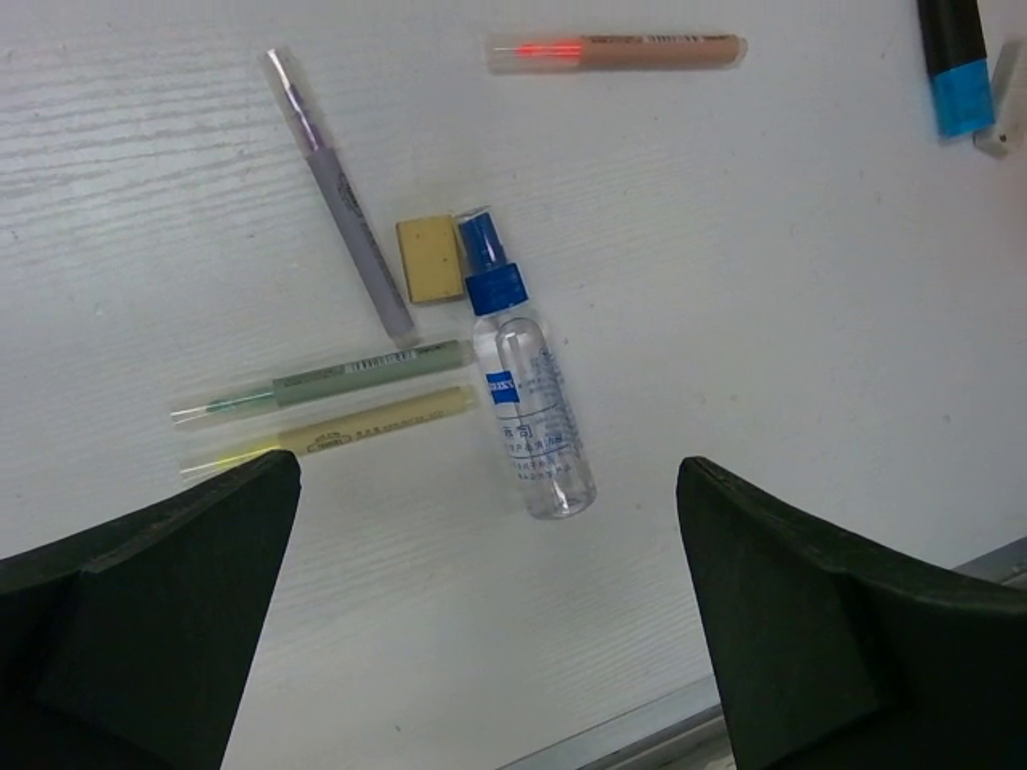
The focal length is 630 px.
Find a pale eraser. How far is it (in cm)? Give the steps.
Position in the image: (429, 249)
Edges: (424, 219), (439, 301)
Size in pixels = √((439 − 424)² + (301 − 219)²) = 83 px
True size ≈ 3.2 cm
Depth = focal length × true size ÷ size in pixels = 630 × 3.2 ÷ 83 = 24.3 cm
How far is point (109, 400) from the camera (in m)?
0.235
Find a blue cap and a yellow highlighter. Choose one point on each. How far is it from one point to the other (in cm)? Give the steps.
Blue cap: at (493, 281), depth ≈ 24.6 cm
Yellow highlighter: at (390, 417), depth ≈ 25.9 cm
Offset across the image ≈ 6.9 cm
Depth offset = 25.9 − 24.6 = 1.3 cm
Total distance = √(offset across the image² + depth offset²) = √(6.9² + 1.3²) = 7.0 cm
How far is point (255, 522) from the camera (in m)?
0.126
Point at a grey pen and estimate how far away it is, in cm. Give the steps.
Position in the image: (283, 72)
Edges: (271, 49), (407, 345)
Size in pixels = √((407 − 271)² + (345 − 49)²) = 326 px
True size ≈ 12.3 cm
Depth = focal length × true size ÷ size in pixels = 630 × 12.3 ÷ 326 = 23.8 cm
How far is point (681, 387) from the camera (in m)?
0.300
